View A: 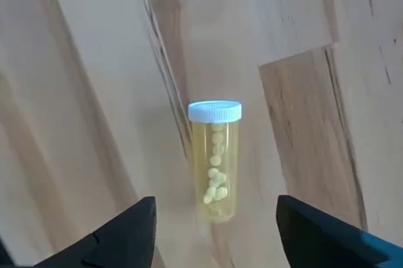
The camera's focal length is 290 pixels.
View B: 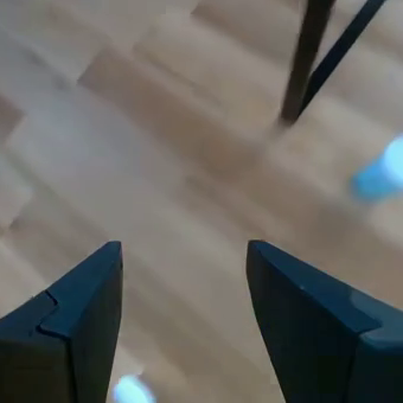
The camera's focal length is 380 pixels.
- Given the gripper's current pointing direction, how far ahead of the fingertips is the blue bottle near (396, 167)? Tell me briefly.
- About 8.4 centimeters along the axis.
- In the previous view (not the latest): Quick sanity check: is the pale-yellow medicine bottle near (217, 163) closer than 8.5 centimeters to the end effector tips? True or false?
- True.
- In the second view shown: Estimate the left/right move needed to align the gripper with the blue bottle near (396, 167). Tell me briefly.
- Something like 10.8 centimeters to the right.
